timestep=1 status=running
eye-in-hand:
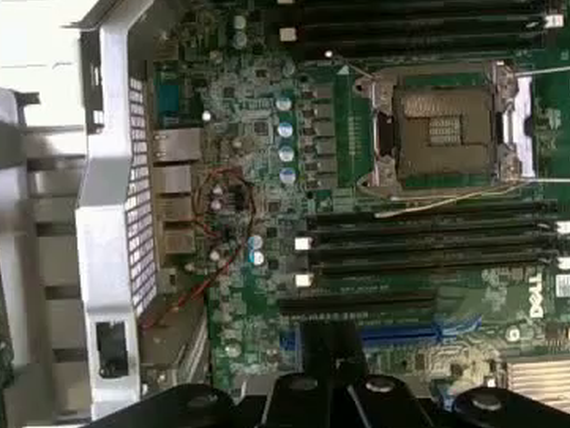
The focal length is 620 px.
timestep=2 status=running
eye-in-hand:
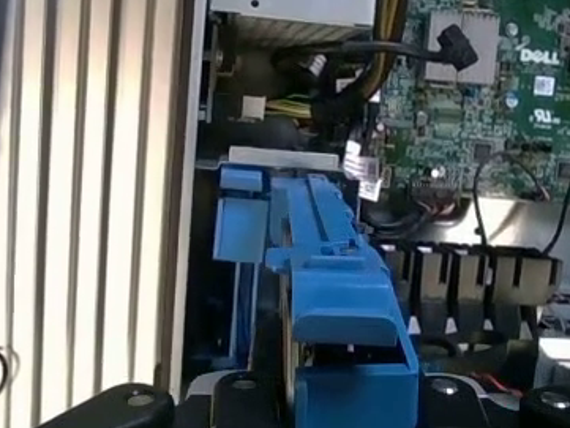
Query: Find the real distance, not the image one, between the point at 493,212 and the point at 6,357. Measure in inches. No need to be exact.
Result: 13
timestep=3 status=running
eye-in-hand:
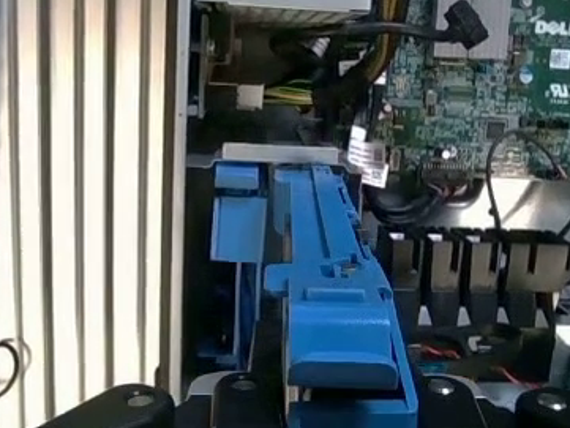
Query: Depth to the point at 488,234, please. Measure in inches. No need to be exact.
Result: 13
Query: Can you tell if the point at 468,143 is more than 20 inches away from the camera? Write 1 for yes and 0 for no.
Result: 0
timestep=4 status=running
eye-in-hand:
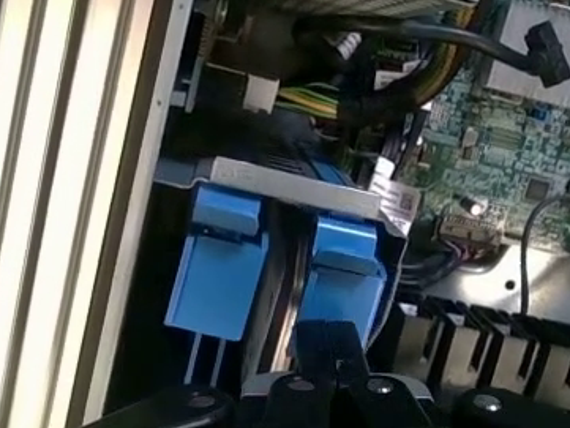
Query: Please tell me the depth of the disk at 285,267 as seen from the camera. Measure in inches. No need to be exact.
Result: 7
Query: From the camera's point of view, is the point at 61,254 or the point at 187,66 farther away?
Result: point at 61,254
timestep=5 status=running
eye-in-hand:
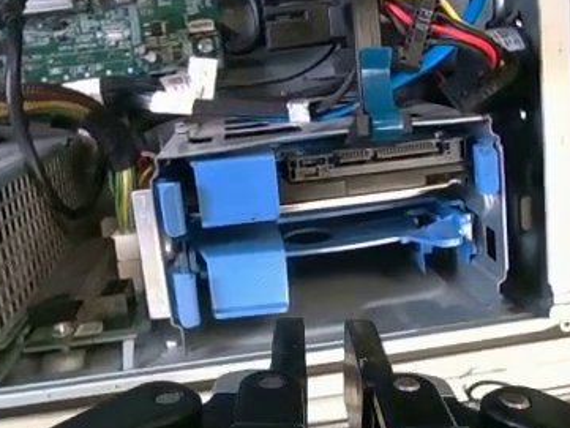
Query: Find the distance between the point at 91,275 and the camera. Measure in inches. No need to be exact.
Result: 10
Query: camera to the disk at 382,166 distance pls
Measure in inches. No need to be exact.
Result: 8
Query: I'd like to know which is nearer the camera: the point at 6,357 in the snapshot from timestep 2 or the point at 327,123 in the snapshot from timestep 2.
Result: point at 327,123 in the snapshot from timestep 2
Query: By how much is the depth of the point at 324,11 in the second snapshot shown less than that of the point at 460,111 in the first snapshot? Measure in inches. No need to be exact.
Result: 5
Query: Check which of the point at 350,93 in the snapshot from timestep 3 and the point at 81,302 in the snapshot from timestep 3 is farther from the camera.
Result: point at 81,302 in the snapshot from timestep 3
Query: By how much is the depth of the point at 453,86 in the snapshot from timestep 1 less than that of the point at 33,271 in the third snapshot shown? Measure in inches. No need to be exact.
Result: 2
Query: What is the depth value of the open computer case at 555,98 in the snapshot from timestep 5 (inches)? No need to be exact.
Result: 8
